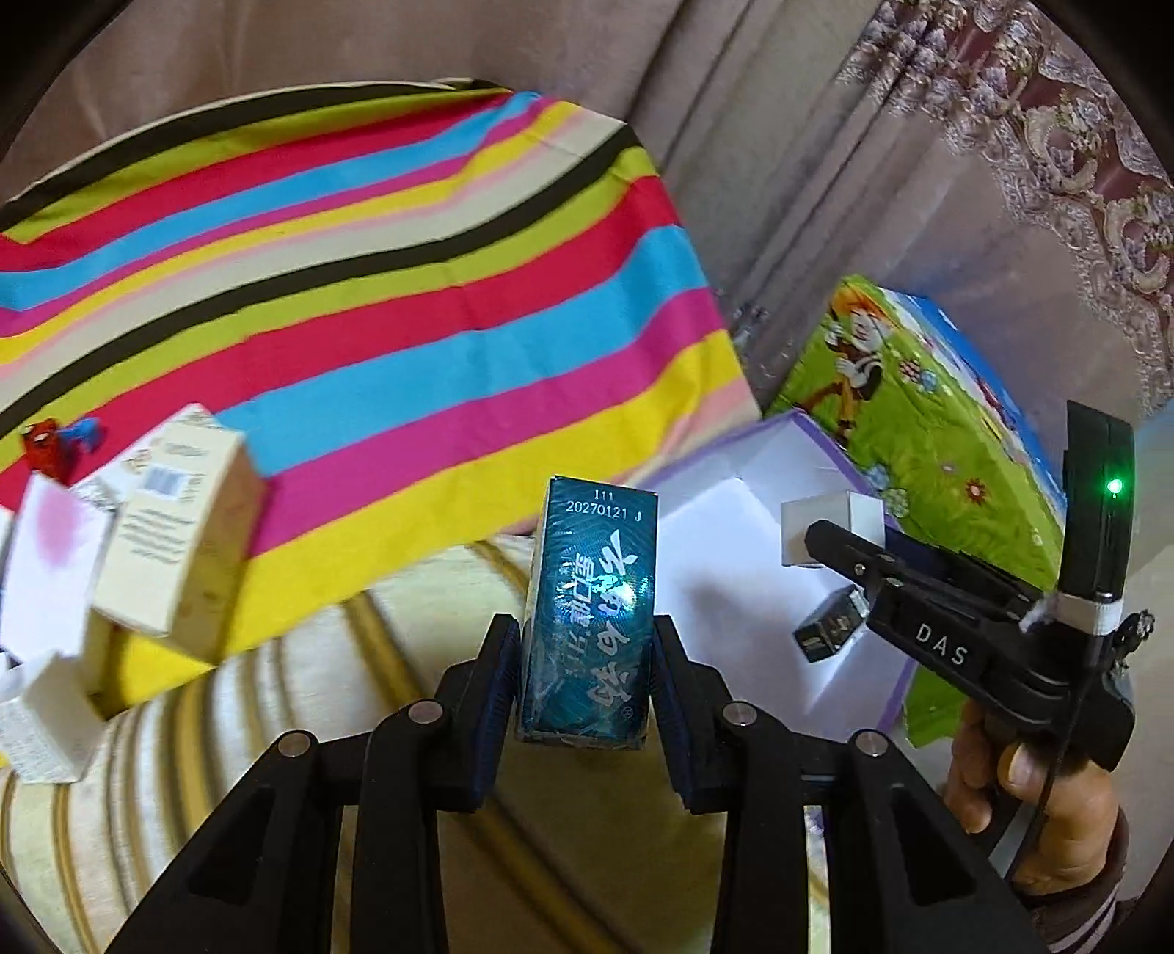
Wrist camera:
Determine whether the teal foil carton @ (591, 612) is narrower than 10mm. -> no
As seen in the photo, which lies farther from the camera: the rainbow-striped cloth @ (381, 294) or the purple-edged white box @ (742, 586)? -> purple-edged white box
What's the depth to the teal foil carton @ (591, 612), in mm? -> 104
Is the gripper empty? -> No, it is holding a small carton.
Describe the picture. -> A black gripper holds a shiny teal carton over striped fabric, with pale boxes on the left, a white open box and a second hand-held gripper on the right, and curtains behind.
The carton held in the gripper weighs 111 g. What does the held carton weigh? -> 111 g
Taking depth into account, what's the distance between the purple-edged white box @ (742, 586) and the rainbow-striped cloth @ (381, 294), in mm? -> 401
